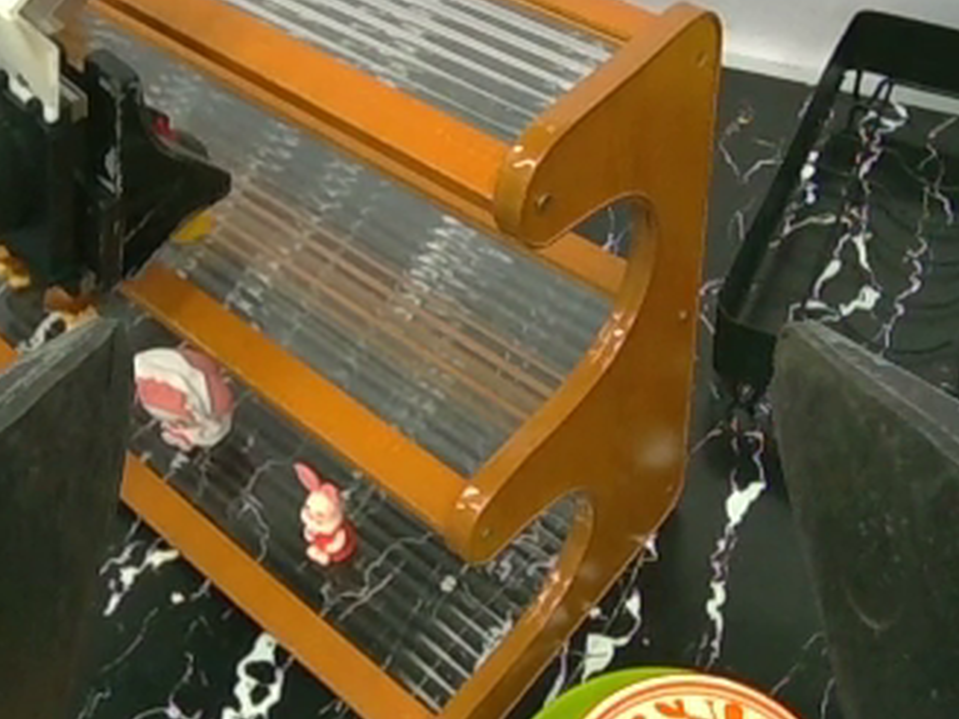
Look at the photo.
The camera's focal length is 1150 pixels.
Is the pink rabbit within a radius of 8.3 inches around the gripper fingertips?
nope
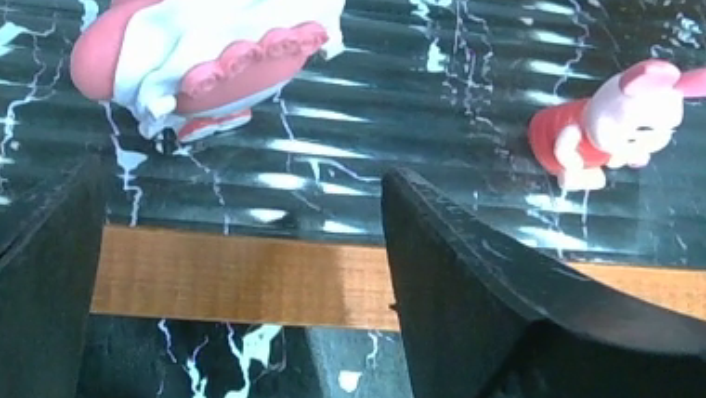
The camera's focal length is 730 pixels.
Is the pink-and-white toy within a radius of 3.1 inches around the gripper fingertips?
yep
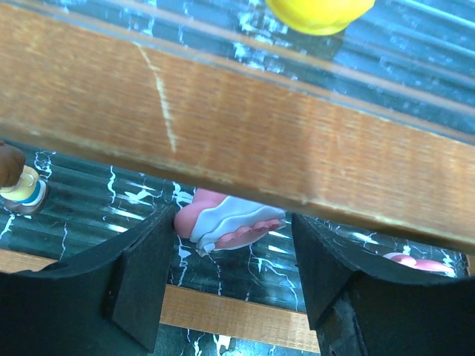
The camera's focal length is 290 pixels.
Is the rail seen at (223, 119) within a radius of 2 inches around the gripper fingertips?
nope
